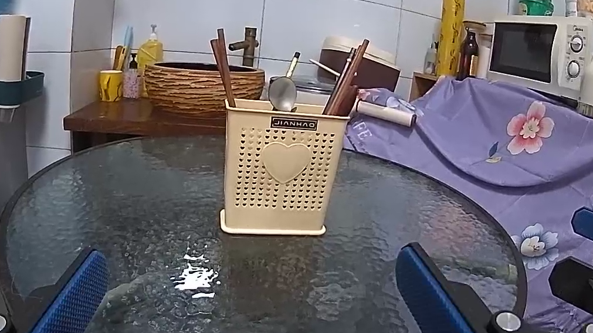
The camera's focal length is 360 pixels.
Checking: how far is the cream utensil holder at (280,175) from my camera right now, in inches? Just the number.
16.5
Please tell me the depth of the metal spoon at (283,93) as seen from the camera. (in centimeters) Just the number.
42.1
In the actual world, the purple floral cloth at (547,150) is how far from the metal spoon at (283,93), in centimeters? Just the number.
77.5
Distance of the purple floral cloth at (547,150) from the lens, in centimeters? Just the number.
69.4
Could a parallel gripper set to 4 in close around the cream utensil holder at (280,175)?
no
